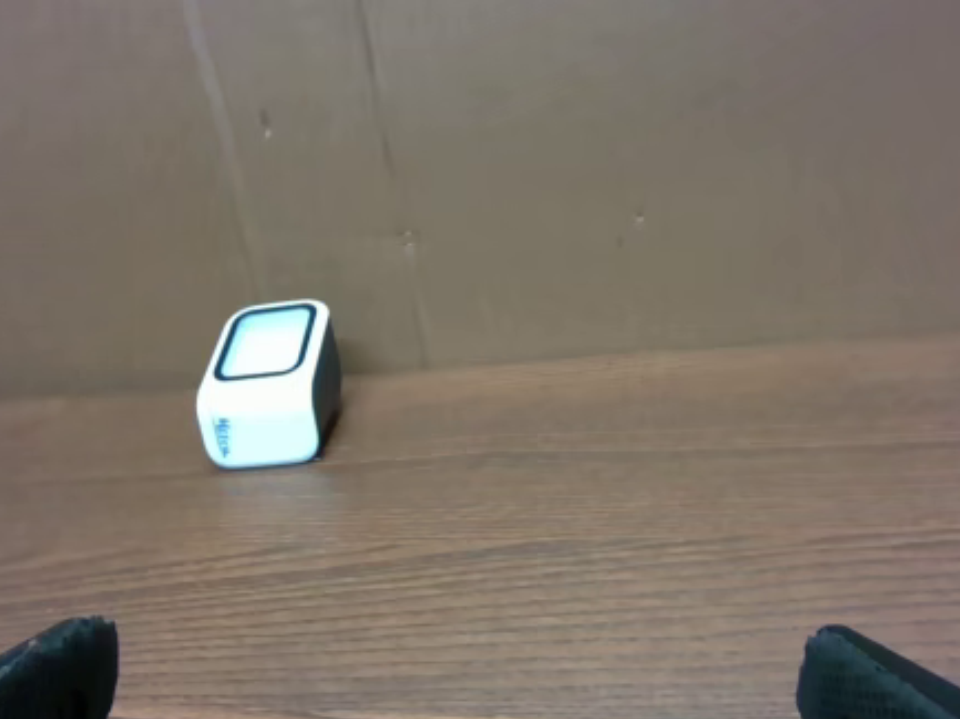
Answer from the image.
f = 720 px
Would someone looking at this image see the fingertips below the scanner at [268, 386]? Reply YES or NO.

YES

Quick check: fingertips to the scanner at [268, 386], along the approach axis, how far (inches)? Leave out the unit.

16

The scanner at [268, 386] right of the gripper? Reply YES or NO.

NO

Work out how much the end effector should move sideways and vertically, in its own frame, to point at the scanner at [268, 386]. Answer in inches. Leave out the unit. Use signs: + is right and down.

[-6, 5]

